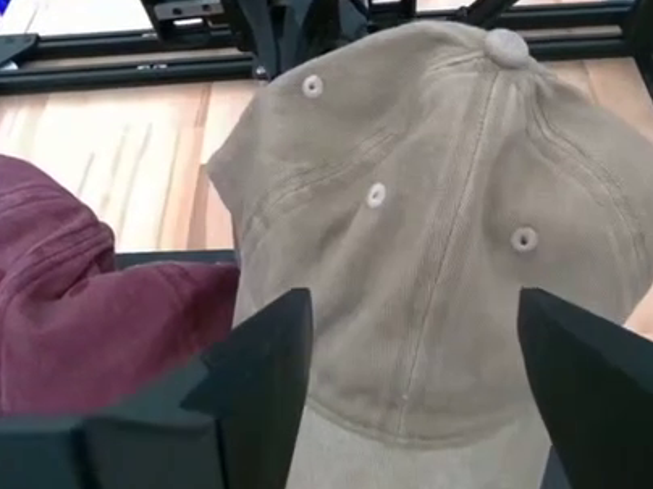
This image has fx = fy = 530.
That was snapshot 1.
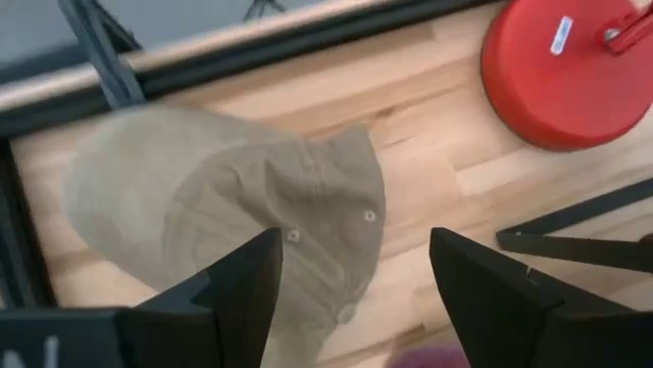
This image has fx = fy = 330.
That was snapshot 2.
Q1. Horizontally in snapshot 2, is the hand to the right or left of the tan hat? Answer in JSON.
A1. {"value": "right"}

